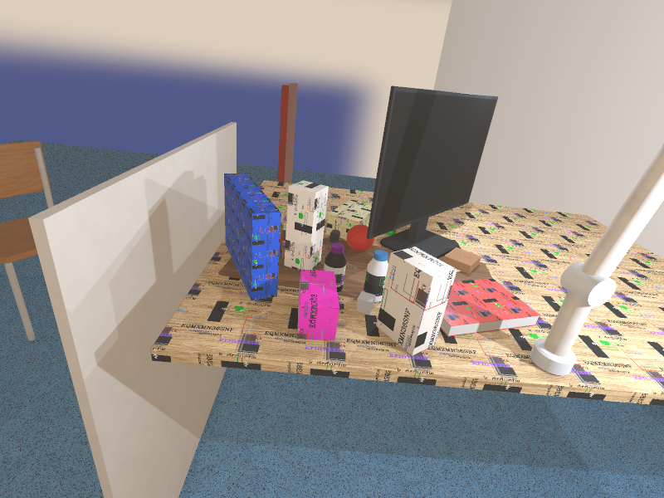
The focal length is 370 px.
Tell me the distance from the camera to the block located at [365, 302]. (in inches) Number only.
30.1
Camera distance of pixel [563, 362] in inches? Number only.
25.6
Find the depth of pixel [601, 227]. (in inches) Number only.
58.6
